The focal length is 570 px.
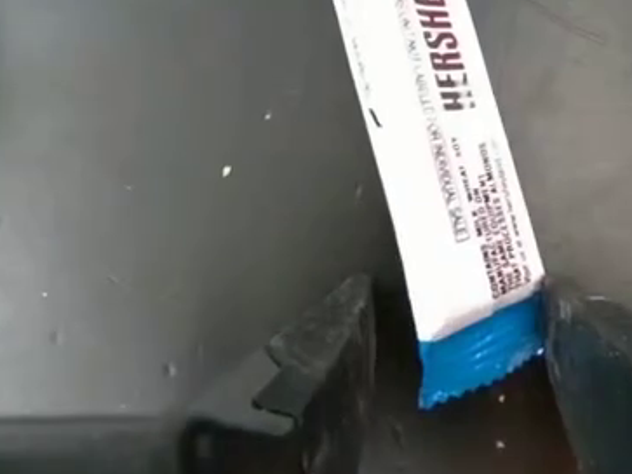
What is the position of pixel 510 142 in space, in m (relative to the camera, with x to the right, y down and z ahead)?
(0.034, -0.016, 0.094)

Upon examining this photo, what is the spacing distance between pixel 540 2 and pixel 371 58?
0.106 ft

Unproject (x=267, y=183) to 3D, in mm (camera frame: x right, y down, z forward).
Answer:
(-8, -9, 102)

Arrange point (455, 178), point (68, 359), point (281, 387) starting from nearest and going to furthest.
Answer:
point (281, 387), point (455, 178), point (68, 359)

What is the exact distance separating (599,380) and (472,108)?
0.047 m

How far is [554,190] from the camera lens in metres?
0.093

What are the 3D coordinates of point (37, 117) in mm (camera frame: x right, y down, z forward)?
(-49, -22, 110)

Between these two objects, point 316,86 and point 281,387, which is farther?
point 316,86

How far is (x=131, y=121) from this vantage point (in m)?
0.106

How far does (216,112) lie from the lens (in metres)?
0.103

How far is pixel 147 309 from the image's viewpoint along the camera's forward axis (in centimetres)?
10.7

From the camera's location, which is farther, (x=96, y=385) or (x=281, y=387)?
(x=96, y=385)

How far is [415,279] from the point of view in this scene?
0.086 meters

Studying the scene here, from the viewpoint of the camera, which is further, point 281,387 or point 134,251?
point 134,251

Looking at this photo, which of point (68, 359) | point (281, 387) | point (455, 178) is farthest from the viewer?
point (68, 359)

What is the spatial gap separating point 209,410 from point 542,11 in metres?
0.081

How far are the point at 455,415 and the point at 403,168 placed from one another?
0.150ft

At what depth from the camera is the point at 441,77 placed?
0.298 feet

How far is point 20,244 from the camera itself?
4.39 inches

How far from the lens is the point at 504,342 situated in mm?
94

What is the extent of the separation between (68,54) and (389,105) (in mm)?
60

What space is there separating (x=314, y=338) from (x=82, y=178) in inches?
2.23

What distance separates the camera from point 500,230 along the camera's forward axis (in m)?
0.092
